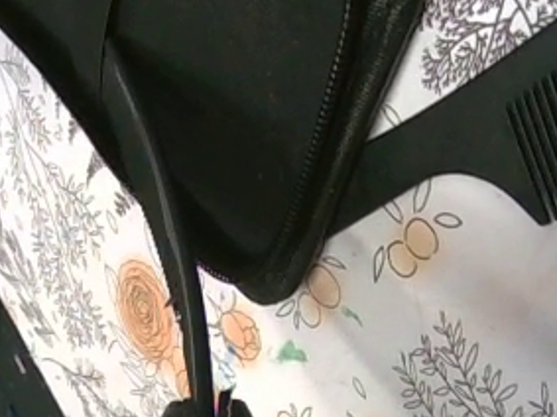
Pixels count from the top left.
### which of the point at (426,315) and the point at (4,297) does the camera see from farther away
The point at (4,297)

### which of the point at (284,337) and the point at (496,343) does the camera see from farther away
The point at (284,337)

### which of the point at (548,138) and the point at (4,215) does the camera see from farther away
The point at (4,215)

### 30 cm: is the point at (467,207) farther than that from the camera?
No

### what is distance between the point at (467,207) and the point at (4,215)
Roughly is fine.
26 cm

